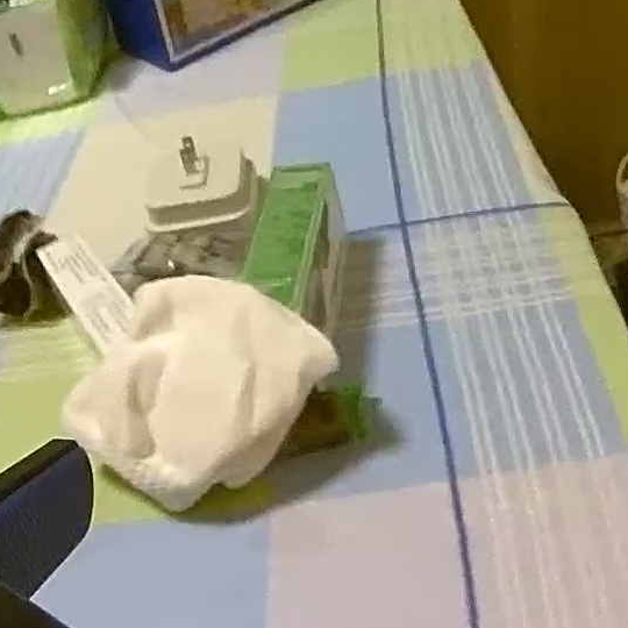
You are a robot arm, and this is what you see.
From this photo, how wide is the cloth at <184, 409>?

Roughly 2.9 inches.

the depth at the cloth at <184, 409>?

Roughly 12.9 inches.

